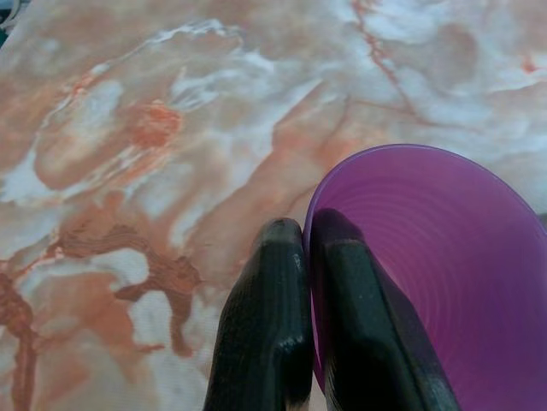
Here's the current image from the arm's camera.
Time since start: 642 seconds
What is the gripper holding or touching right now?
It is gripping the rim of a purple cup.

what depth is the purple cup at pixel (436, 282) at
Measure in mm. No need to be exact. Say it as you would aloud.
One hundred thirty-one millimetres

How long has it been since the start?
642 seconds

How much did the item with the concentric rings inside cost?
The photo can't show that.

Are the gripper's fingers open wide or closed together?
The gripper's fingers are nearly closed, with only a thin gap between them.

